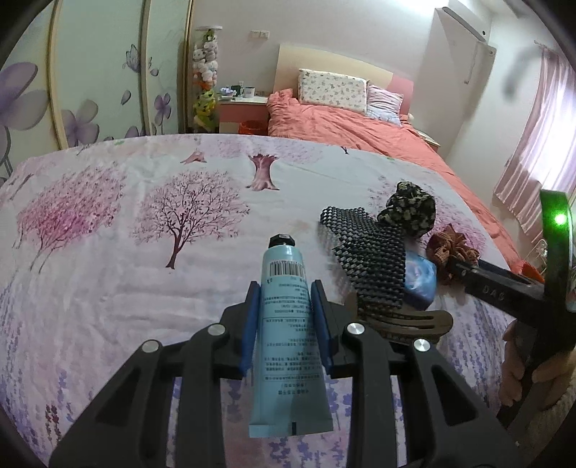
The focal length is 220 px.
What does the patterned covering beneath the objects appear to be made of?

Fabric

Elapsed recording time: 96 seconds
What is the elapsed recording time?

96 seconds

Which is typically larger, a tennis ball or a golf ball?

A tennis ball is typically larger than a golf ball.

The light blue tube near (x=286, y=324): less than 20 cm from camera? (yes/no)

Yes.

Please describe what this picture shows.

A black gripper is positioned at a light blue tube with a dark cap on a bed with a tree-patterned sheet, with several dark items to the right, a hand at the right edge and pillows in the background.

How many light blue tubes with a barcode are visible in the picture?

One

